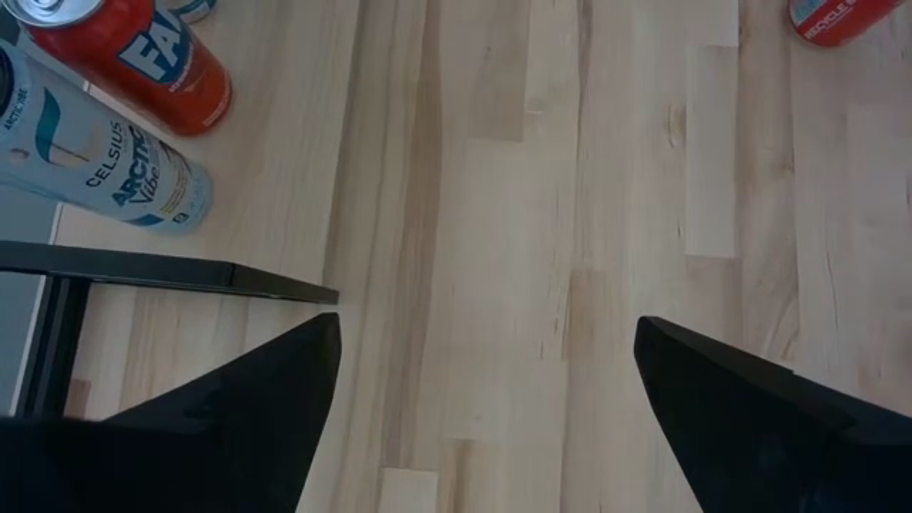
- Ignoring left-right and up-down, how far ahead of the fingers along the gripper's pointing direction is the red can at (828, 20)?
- 321 millimetres
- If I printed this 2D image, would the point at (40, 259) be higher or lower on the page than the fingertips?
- higher
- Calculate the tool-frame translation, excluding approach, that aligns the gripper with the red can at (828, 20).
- 290 millimetres right and 112 millimetres up
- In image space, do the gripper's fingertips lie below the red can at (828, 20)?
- yes
